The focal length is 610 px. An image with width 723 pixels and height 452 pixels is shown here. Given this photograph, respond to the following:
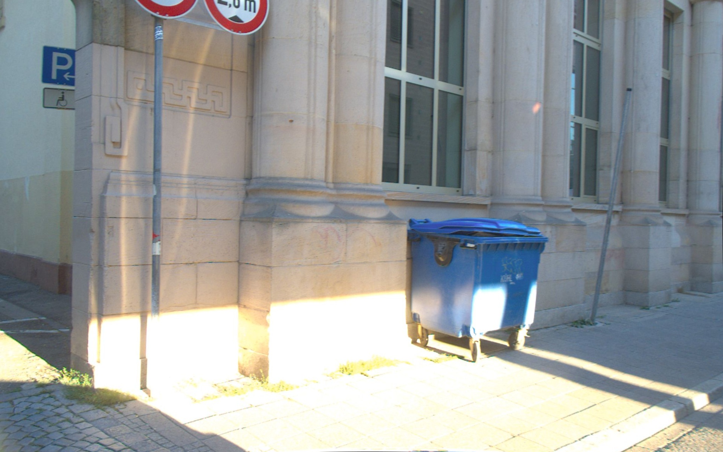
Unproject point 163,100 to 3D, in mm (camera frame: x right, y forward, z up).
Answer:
(-1620, 4843, 923)

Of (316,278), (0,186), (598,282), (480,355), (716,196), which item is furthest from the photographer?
(716,196)

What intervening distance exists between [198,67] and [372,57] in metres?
1.61

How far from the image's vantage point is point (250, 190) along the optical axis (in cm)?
530

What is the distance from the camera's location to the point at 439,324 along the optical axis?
628cm

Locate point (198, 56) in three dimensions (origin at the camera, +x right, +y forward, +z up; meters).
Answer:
(-1.43, 5.12, 1.33)

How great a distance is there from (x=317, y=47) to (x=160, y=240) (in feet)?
6.79

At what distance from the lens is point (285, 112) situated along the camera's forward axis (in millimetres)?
5188

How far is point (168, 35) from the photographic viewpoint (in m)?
4.93

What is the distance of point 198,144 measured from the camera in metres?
5.09

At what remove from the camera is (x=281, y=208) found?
16.6ft

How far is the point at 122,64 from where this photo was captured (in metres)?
4.65

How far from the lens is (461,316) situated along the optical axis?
6110 mm

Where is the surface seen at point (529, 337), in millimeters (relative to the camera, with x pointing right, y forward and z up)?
(1774, 6648, -1198)

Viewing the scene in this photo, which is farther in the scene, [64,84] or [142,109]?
[64,84]

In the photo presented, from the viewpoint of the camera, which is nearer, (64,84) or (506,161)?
(64,84)

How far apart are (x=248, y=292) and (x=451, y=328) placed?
2.15 metres

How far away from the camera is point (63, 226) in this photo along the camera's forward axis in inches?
350

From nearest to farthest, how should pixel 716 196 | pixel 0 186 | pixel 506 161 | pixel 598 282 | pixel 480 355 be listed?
1. pixel 480 355
2. pixel 506 161
3. pixel 598 282
4. pixel 0 186
5. pixel 716 196

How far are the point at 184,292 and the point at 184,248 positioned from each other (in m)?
0.34

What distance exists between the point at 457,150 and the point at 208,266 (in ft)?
13.4

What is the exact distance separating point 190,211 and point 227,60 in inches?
52.9
